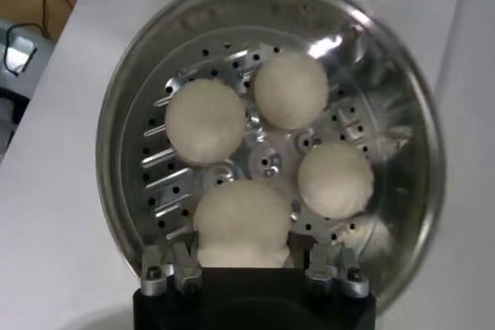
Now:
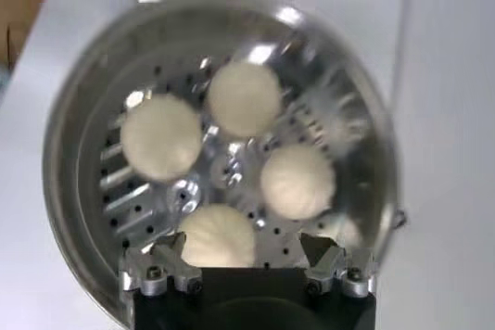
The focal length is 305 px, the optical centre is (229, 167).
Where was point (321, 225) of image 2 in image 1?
[353, 226]
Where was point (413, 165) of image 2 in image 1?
hidden
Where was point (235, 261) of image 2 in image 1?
[268, 252]
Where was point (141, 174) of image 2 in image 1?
[182, 156]
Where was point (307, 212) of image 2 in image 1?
[341, 212]
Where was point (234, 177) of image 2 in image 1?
[273, 169]
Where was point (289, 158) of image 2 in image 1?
[329, 156]
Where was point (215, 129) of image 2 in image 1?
[257, 119]
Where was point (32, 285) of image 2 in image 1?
[62, 249]
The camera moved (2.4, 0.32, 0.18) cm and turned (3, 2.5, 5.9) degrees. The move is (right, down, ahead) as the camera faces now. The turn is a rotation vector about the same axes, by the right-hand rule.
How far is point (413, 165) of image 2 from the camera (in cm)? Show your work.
Match in image 1: hidden, so can't triangulate
Depth by eye ~ 54.7 cm
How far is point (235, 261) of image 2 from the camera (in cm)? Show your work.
Match in image 1: (268, 252)
Lens distortion: small
Without the rotation = (268, 252) rotated by (-3, -2.5, -5.9) degrees = (264, 265)
Shift in x = 264 - 235 = 29 px
Pixels from centre = 264 - 229 = 35 px
Depth = (focal length * move right - pixels from centre * move ahead) / shift = (305 * 2.4 - 35 * 0.18) / 29 = (732 - 6.3) / 29 = 725.7 / 29 = 25.0 cm
